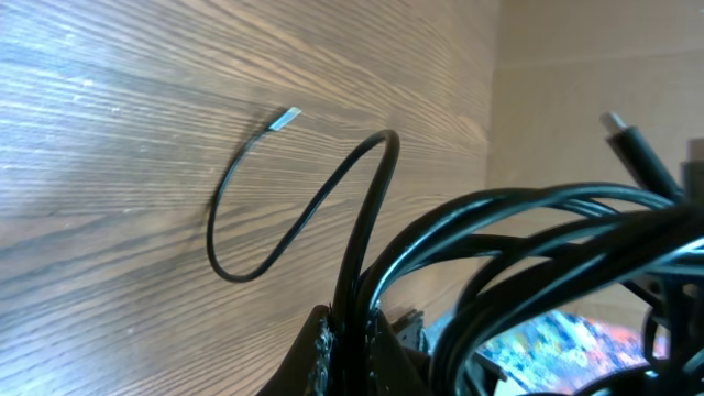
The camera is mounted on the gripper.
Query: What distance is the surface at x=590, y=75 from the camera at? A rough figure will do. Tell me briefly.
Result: Estimated at 32 inches.
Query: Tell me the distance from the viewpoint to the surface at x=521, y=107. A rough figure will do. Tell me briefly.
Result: Roughly 36 inches from the viewpoint.
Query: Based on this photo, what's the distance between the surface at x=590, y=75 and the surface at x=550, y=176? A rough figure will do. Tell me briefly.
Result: Looks like 10 inches.
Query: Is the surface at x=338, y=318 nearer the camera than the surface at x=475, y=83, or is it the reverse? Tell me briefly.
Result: The surface at x=338, y=318.
